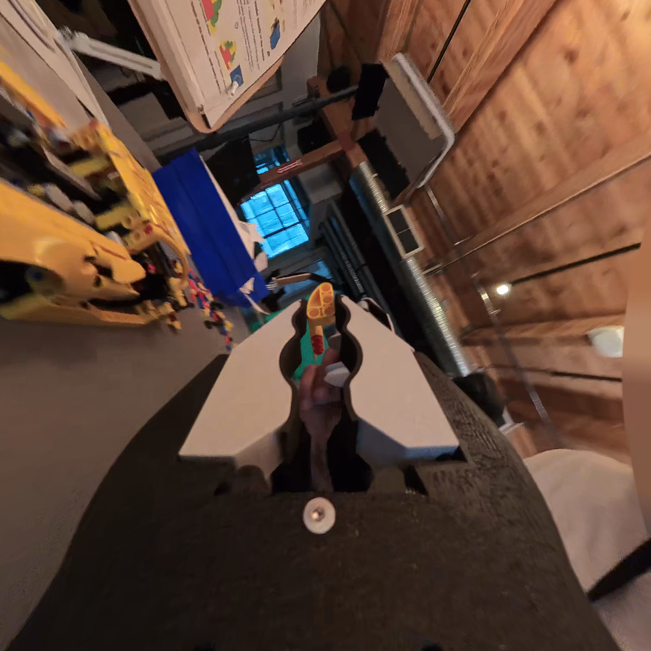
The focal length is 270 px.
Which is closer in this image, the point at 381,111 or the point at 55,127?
the point at 55,127

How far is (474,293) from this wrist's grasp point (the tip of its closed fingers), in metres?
4.430

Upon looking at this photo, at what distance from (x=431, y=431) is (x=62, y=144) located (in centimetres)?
22.5

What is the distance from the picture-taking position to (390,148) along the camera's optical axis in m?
0.877

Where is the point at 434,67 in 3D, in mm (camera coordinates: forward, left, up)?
(2820, -1122, 2659)

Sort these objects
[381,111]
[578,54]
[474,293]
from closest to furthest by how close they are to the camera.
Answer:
[381,111] → [578,54] → [474,293]

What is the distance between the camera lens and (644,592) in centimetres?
20.0

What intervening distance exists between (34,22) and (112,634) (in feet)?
1.815

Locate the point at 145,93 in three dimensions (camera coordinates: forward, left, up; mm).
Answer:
(1836, 1207, 1558)

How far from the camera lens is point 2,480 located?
0.091m

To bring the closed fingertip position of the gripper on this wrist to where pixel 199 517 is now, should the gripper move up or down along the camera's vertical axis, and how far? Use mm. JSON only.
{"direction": "down", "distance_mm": 49}

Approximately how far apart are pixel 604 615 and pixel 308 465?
25.0 cm

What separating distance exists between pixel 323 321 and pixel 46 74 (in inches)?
16.19

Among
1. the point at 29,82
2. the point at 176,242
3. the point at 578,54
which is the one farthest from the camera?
the point at 578,54

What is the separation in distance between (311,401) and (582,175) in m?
2.693

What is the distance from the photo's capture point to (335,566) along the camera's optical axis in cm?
4.4

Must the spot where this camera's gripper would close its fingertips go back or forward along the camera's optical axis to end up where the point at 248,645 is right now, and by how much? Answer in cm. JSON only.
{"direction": "back", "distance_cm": 11.6}

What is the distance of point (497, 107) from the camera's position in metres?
2.595

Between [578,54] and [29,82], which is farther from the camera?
[578,54]

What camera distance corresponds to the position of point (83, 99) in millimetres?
354

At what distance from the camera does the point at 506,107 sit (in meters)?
2.521

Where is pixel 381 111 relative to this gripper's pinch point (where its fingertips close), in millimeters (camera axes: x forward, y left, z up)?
(682, -172, 641)

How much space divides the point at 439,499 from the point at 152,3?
18.62 inches

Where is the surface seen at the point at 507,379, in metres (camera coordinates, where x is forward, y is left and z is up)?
(4.066, -2.708, -0.805)

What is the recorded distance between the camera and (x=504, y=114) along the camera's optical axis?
2.567 m

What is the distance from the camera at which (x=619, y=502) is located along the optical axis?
0.250 metres

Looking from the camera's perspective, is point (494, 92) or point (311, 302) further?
point (494, 92)
